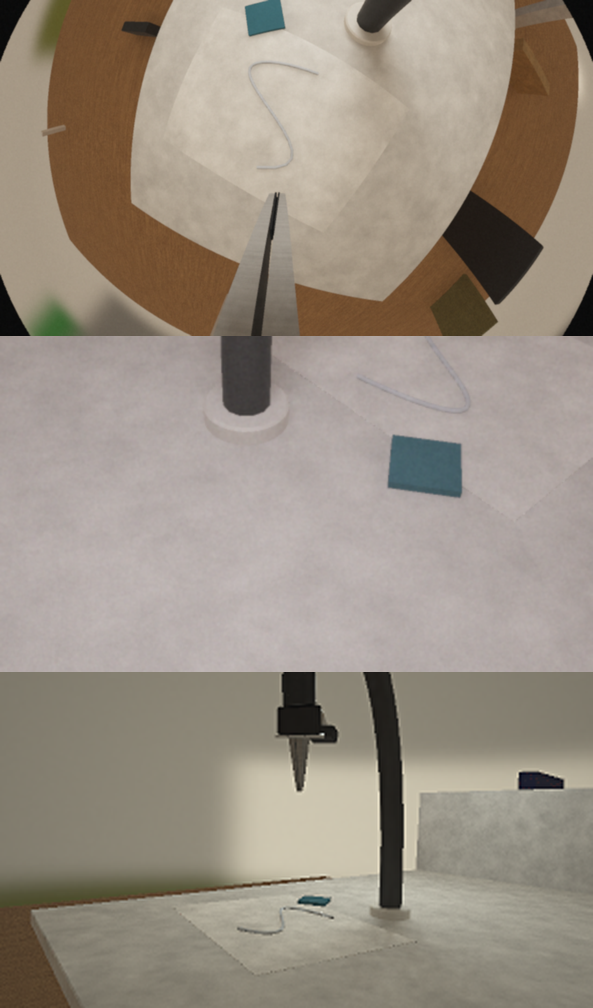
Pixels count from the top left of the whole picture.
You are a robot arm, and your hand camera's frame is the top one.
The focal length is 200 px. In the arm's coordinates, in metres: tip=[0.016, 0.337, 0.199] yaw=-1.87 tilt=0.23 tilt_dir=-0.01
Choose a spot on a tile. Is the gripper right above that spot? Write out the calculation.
Tile: pixel (264, 17)
Where the gripper would land: (299, 134)
Offset right in the picture ≈ -0.069 m
Offset up in the picture ≈ 0.230 m
Picture right, in the arm's axes = (cos(yaw), sin(yaw)) = (cos(-1.87), sin(-1.87)) = (-0.295, -0.956)
Picture up, in the arm's axes = (-sin(yaw), cos(yaw)) = (0.956, -0.295)
Move = offset right · picture right + offset up · picture up = -0.069 · (-0.295, -0.956) + 0.230 · (0.956, -0.295) = (0.240, -0.002) m
Target = tip + move = (0.016, 0.337) + (0.240, -0.002) = (0.256, 0.335) m
Length of the move = √(0.240² + (-0.002)²) = 0.240 m
Lined up (within 0.02 m)? 0.240 ≥ 0.02, so no
